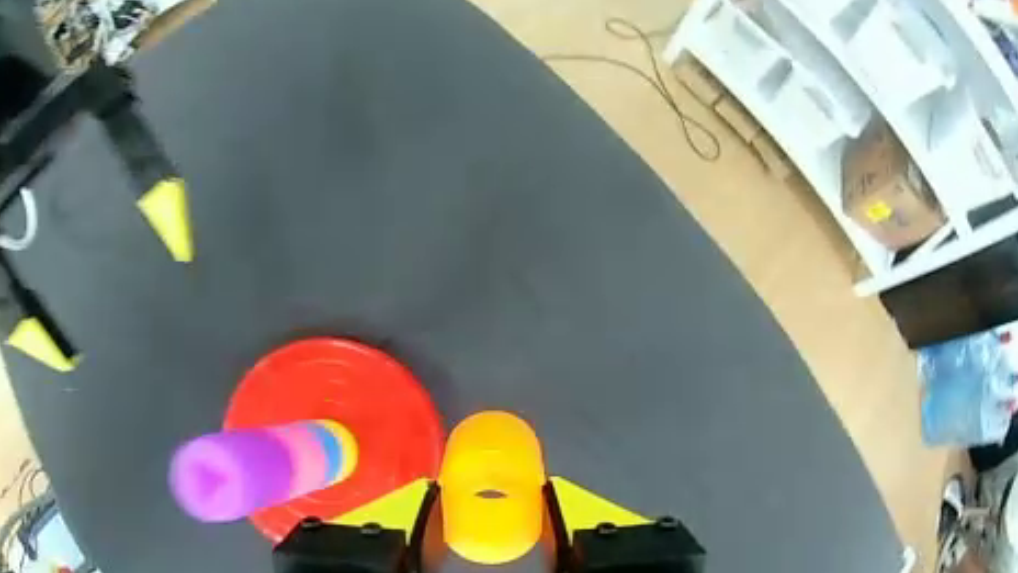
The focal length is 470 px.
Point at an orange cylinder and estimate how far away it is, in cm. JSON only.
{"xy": [494, 464], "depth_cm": 11.1}
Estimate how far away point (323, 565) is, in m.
0.070
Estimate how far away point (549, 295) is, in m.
0.379
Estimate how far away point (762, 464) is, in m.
0.374
